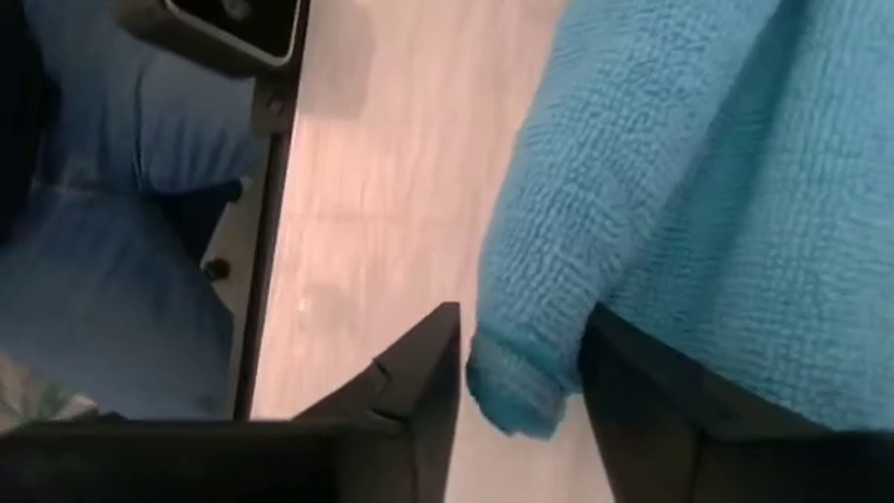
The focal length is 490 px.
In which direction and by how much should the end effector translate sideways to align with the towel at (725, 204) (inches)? right by 1.7
